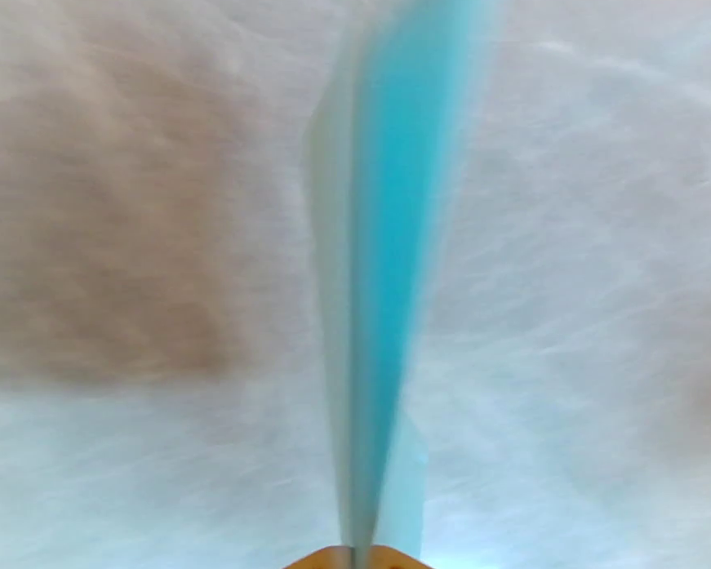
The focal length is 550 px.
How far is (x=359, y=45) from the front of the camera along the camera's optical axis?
0.668 ft

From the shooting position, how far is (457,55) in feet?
0.703

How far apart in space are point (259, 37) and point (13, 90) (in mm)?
100

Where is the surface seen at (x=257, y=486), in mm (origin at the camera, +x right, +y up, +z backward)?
(-33, -70, -178)

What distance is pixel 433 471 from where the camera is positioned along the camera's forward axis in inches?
7.59

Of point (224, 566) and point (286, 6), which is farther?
point (286, 6)

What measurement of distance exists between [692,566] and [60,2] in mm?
409

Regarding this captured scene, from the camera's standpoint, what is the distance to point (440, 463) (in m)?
0.194

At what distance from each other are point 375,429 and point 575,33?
0.675ft

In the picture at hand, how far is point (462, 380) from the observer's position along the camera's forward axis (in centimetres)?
19.9

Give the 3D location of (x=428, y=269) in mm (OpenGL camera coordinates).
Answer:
(27, 5, -200)

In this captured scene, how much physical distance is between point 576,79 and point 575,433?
15.9cm

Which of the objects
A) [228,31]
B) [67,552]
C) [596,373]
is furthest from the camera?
[596,373]

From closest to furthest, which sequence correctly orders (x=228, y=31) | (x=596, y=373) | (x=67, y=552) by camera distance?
(x=67, y=552) < (x=228, y=31) < (x=596, y=373)

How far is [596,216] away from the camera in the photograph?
0.727 ft

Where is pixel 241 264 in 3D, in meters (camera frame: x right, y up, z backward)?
(-0.039, 0.007, -0.185)

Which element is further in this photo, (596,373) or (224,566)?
(596,373)

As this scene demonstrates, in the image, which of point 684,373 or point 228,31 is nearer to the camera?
point 228,31

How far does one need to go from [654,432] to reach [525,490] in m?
0.074

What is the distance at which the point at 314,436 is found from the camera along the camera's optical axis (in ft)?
0.605

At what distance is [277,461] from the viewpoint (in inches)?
7.10

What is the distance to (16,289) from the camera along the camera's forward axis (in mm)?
164

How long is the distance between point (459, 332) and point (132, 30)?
0.172 m
